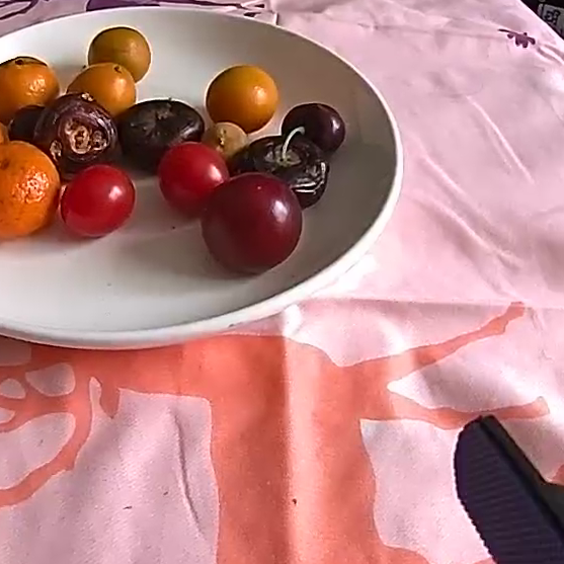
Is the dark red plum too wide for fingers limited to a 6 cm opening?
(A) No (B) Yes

A

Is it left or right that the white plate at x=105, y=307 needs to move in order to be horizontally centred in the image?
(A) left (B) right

B

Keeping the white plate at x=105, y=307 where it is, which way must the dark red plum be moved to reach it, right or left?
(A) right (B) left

B

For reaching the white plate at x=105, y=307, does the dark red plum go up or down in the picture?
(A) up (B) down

B

